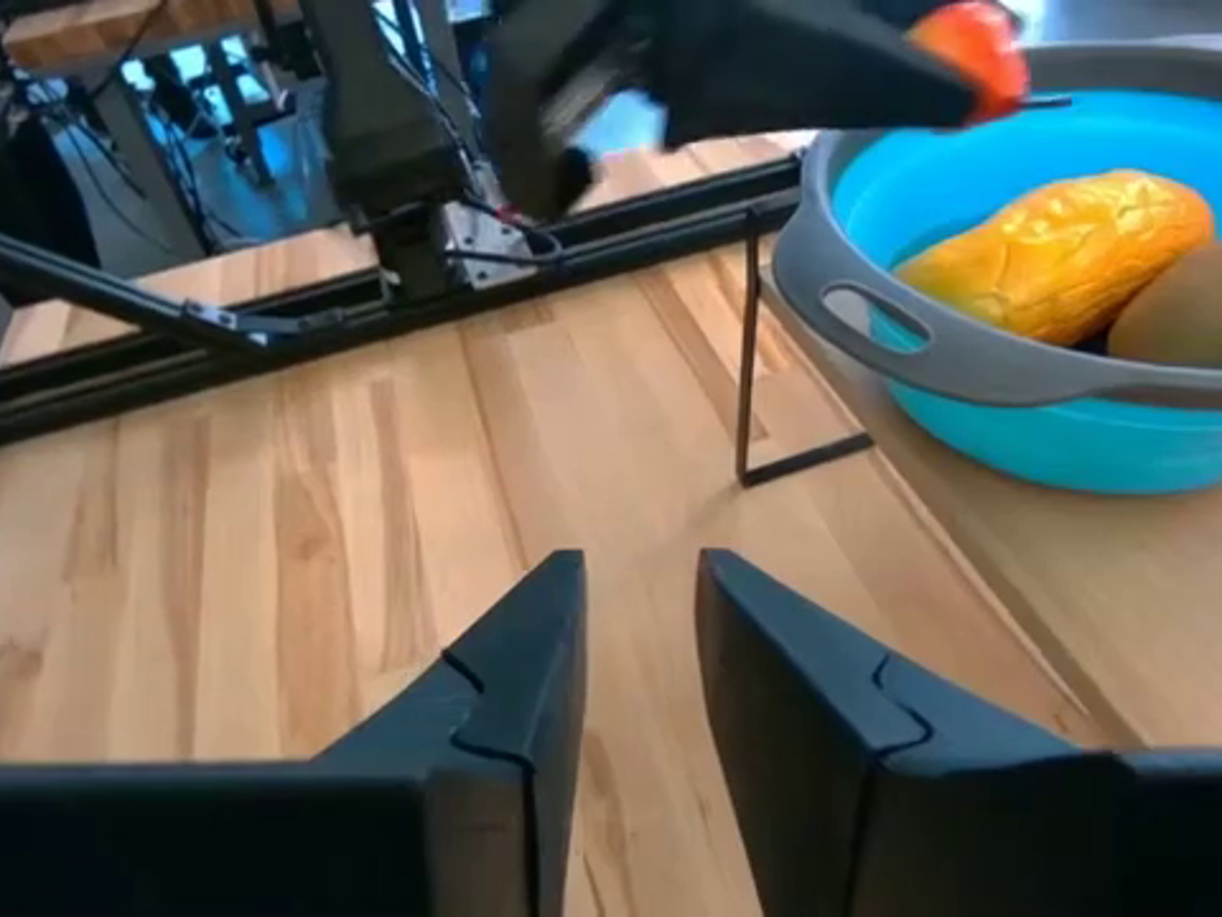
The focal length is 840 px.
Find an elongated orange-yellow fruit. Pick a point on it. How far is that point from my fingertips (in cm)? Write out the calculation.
Where the fingertips would meet: at (658, 595), depth ≈ 10.9 cm
Elongated orange-yellow fruit: at (1042, 243), depth ≈ 28.3 cm
Ahead = object depth - fingertip depth = 28.3 - 10.9 = 17.4 cm
Right of the fingertips ≈ 14.9 cm
Down from the fingertips ≈ -9.0 cm
Distance = sqrt(ahead^2 + right^2 + down^2) = sqrt(17.4^2 + 14.9^2 + (-9.0)^2) = 24.6 cm
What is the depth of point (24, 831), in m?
0.035
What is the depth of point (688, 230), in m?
0.649
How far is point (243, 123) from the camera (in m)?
2.575
